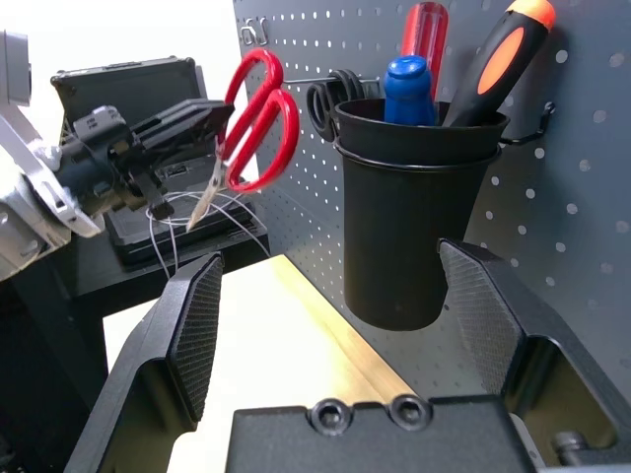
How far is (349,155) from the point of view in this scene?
0.186m

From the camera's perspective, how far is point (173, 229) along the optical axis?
840mm

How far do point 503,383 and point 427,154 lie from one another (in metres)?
0.104

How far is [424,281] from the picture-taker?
20.3 centimetres

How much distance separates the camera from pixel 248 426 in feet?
0.202

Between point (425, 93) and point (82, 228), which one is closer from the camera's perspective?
point (425, 93)

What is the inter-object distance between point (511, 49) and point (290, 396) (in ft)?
1.214

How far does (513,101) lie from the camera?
8.40 inches

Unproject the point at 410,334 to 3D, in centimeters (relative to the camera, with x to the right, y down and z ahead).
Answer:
(9.9, 9.8, 38.6)

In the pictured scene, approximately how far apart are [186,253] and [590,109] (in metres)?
0.783

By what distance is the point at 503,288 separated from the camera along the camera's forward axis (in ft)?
0.300

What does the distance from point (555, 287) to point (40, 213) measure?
31.2 centimetres

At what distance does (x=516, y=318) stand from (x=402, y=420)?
0.038 meters

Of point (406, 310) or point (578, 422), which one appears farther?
point (406, 310)

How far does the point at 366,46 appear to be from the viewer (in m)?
0.315

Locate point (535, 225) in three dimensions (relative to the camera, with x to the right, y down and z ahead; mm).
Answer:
(133, -7, 227)

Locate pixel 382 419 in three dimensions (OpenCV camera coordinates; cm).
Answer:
(1.1, 2.9, 6.2)

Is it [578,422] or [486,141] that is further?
[486,141]

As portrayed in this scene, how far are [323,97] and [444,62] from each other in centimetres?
10.6

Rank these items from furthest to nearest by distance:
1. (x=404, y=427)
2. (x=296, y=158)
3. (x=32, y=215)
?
(x=296, y=158) → (x=32, y=215) → (x=404, y=427)

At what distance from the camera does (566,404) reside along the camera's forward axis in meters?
0.073

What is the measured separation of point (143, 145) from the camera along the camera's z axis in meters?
0.258

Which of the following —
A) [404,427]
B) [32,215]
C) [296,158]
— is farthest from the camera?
[296,158]
